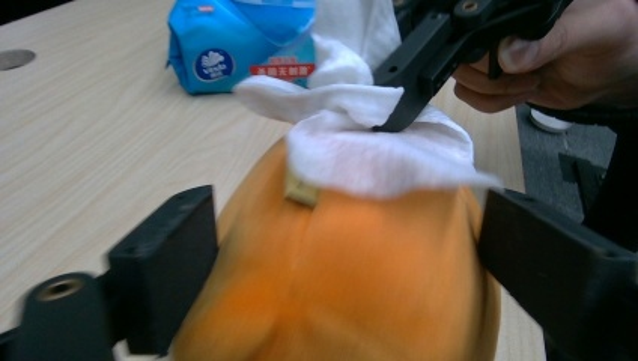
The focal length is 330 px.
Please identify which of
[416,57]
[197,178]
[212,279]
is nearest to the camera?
[212,279]

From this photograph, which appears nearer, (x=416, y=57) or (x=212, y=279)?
(x=212, y=279)

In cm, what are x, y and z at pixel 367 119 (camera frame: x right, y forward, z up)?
(1.5, 10.0, 1.9)

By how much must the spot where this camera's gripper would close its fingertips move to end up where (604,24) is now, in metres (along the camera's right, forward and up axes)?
(0.110, 0.023, 0.073)

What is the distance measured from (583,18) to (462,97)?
66mm

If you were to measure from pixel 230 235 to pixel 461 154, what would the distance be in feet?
0.259

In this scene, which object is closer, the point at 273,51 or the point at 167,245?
the point at 167,245

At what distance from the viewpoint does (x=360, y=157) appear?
96 millimetres

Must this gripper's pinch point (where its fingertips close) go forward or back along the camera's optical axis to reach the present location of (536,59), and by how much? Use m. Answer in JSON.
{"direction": "forward", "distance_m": 0.020}

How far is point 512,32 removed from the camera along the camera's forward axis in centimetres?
11.8

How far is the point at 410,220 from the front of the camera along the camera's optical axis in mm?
93

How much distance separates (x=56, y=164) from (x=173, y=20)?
5.81 inches

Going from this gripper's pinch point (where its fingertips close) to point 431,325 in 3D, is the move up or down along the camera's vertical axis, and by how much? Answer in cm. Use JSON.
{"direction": "down", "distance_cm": 2.8}

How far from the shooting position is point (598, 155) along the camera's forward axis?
4.226 ft

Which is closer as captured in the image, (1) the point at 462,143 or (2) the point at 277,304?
(2) the point at 277,304

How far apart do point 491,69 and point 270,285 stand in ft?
0.439

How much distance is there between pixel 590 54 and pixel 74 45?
0.472 meters

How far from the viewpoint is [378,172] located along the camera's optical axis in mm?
96

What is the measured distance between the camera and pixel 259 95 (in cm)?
10.8

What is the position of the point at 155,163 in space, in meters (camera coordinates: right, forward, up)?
(-0.125, 0.250, 0.013)

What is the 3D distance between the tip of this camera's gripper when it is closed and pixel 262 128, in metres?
0.189

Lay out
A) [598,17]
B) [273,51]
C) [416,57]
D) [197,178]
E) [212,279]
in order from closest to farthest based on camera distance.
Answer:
1. [212,279]
2. [416,57]
3. [598,17]
4. [197,178]
5. [273,51]

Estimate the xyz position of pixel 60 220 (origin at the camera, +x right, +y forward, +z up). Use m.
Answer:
(-0.167, 0.210, -0.026)

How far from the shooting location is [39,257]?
19.1cm

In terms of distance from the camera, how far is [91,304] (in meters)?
0.053

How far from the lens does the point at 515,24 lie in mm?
114

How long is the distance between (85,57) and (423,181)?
408 mm
